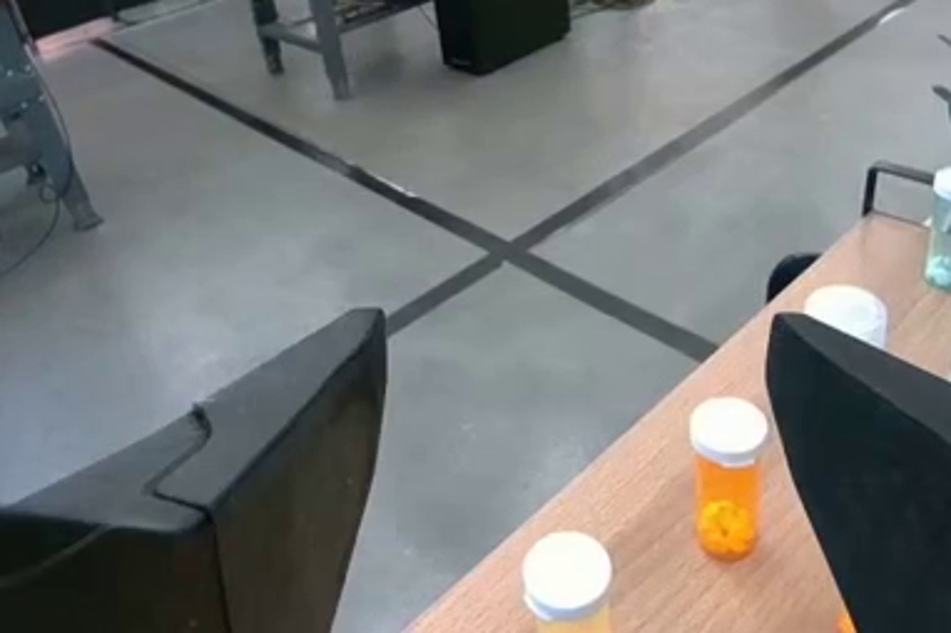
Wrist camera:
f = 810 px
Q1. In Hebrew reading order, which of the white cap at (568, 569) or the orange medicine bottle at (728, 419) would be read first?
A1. The orange medicine bottle.

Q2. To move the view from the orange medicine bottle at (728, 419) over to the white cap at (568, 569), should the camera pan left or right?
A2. Left.

